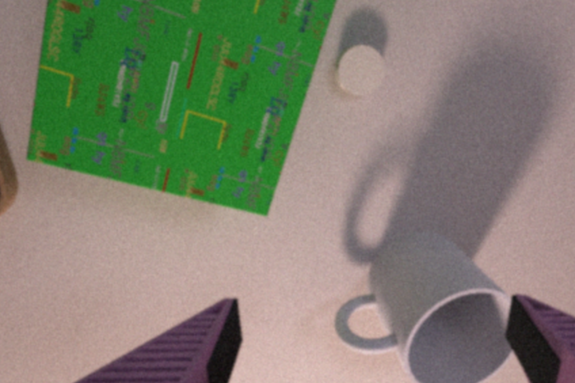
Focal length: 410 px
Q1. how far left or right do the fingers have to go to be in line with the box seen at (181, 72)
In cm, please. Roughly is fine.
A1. left: 8cm

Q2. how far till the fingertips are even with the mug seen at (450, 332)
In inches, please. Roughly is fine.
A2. 6in

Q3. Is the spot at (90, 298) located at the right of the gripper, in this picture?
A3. no

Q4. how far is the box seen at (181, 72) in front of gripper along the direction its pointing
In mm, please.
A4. 69mm

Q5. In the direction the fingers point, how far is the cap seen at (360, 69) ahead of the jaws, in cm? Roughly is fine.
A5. 16cm

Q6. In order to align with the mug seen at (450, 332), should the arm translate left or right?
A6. right

